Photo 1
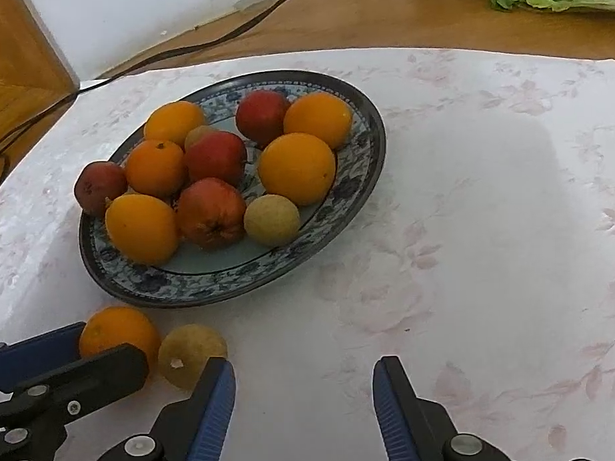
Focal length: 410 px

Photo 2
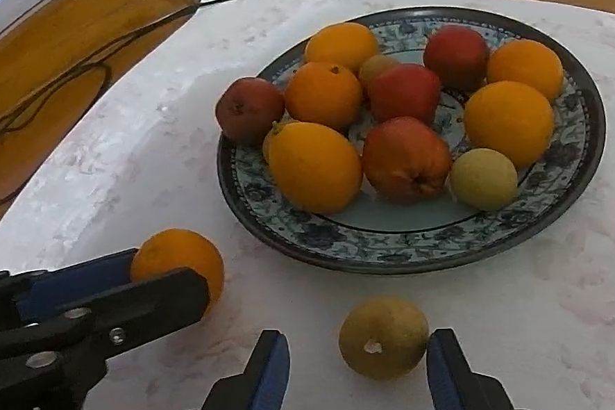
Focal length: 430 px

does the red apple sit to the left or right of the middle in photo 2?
right
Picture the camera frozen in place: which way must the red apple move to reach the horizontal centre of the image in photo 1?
right
